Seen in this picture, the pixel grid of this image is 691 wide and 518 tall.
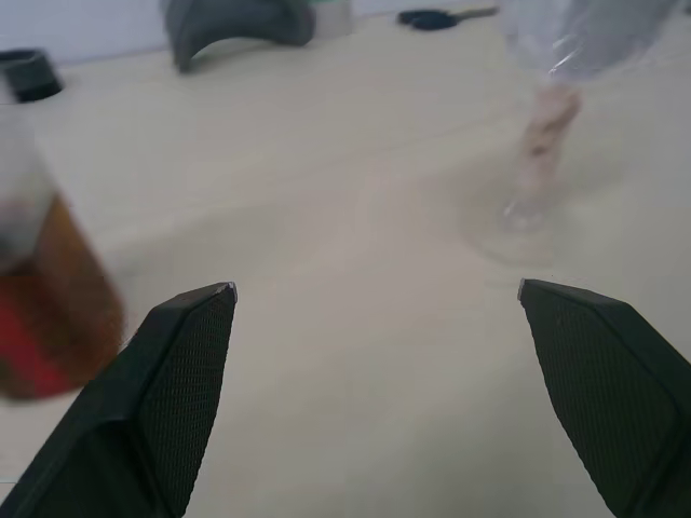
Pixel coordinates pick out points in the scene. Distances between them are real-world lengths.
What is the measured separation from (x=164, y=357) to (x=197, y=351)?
0.012 m

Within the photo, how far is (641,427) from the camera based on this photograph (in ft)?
0.206

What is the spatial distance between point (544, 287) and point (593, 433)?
3.1 centimetres

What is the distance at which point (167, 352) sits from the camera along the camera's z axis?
65mm

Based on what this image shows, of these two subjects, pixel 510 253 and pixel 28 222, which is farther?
pixel 510 253

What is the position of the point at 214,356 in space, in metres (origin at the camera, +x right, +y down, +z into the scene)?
(-0.027, 0.020, 0.086)

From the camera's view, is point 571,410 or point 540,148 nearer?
point 571,410

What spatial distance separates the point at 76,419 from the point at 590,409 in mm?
82

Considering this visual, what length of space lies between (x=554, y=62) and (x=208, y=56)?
469mm

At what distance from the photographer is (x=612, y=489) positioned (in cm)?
6.8

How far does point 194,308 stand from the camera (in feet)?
0.254

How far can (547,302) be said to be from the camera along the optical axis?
3.59 inches

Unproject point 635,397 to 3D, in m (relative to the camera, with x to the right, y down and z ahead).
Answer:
(0.044, 0.021, 0.064)

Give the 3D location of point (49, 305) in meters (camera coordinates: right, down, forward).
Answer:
(-0.107, 0.017, 0.151)

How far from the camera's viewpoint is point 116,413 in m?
0.056

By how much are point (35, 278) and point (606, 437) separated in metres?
0.168

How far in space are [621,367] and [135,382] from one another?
74 millimetres

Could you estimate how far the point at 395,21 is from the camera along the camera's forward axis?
2.100ft

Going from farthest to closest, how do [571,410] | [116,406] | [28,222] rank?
[28,222], [571,410], [116,406]

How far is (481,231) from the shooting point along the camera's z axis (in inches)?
9.63

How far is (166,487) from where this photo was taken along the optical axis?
64 millimetres

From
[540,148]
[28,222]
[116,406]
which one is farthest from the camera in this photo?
[540,148]

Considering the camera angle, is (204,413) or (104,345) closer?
(204,413)
